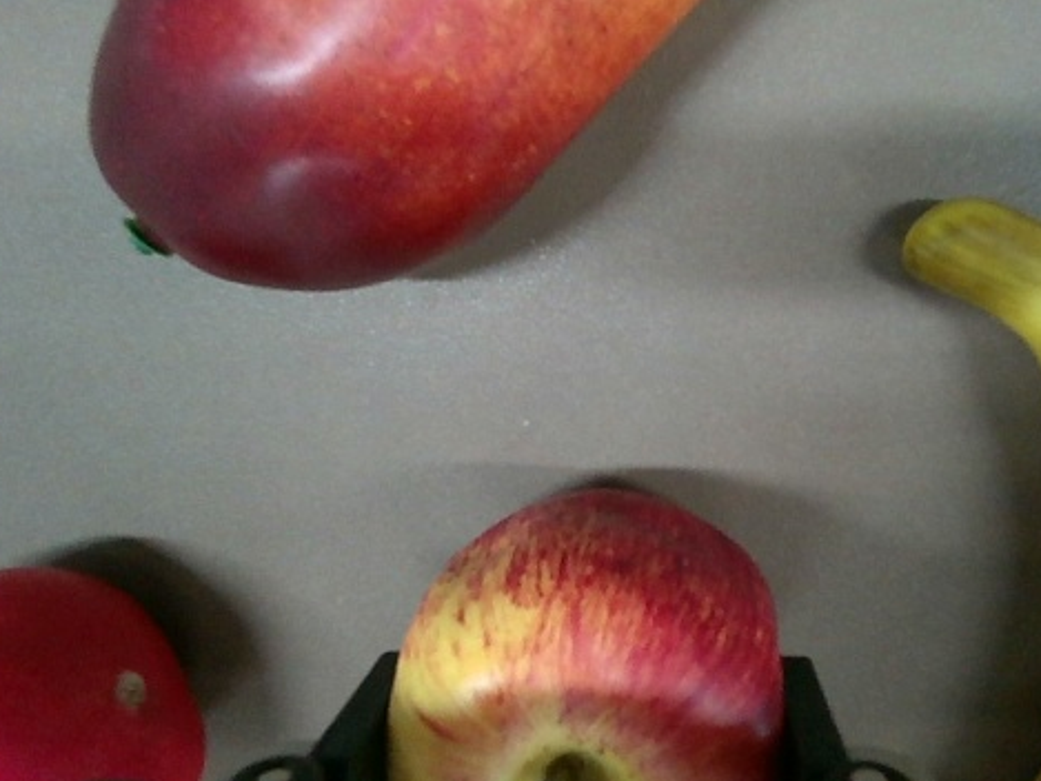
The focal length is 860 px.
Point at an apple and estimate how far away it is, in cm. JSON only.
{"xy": [589, 697], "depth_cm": 12.3}
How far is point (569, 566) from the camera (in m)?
0.133
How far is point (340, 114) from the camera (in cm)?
11.9
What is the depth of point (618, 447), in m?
0.179
